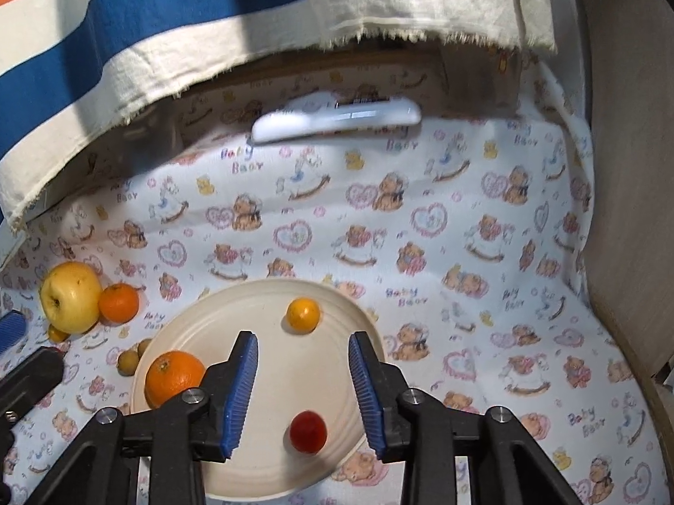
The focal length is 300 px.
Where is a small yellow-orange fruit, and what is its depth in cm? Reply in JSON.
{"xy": [302, 316], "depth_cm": 23.5}
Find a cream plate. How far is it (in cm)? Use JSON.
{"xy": [255, 304], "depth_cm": 27.3}
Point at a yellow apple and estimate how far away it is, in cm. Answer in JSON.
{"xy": [70, 297], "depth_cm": 25.5}
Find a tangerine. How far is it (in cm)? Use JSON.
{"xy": [119, 303], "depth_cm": 28.7}
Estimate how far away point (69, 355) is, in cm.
26.7
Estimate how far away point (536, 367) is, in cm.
17.7
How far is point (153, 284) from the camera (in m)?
0.320
